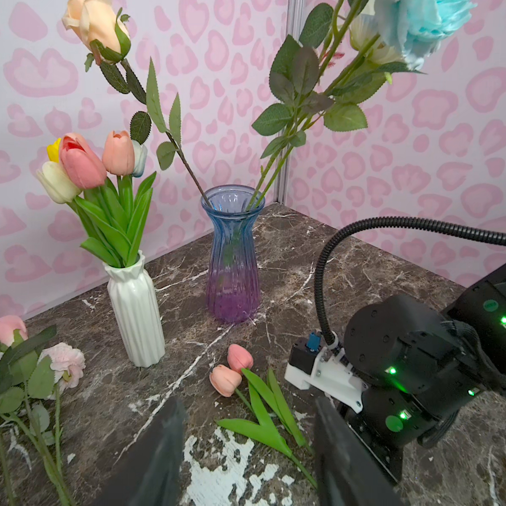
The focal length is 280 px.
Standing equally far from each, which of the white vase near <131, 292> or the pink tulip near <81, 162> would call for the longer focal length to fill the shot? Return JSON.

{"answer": "the pink tulip"}

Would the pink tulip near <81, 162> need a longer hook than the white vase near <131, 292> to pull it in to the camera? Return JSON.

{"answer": "no"}

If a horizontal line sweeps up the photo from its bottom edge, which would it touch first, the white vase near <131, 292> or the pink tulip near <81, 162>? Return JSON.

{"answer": "the white vase"}

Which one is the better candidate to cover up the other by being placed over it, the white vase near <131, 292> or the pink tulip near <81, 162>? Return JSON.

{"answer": "the white vase"}

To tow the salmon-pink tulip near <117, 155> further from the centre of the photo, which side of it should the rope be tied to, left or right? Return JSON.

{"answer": "left"}

